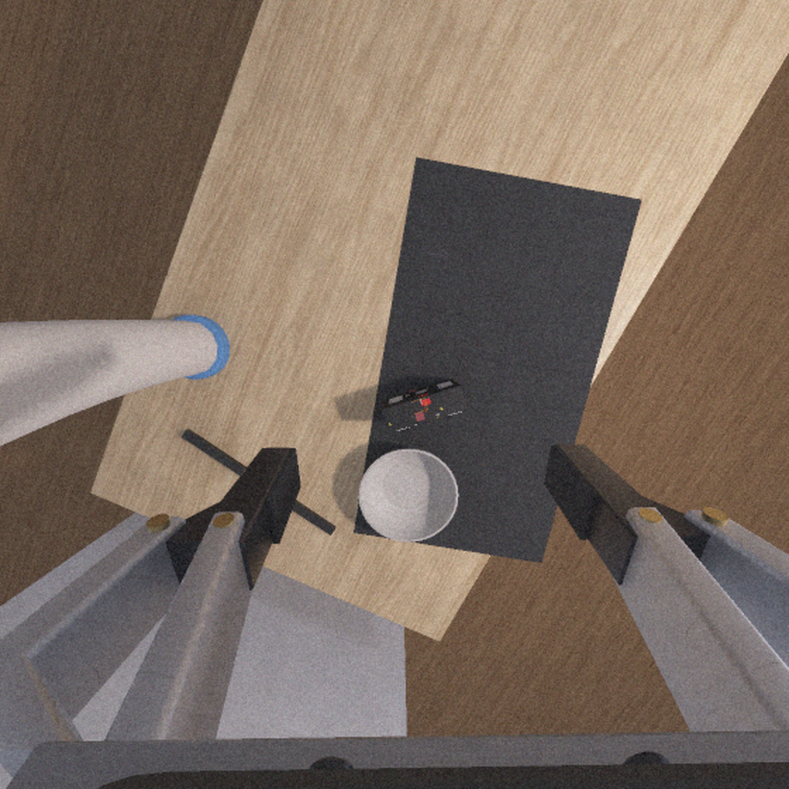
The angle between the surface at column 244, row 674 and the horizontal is 90 degrees.
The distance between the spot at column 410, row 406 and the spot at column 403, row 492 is 163 millimetres.
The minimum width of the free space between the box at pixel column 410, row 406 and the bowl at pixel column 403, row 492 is 34 millimetres.
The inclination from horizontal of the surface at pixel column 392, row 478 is 2 degrees.
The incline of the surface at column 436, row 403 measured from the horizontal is 0 degrees.
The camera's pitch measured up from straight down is 10 degrees.
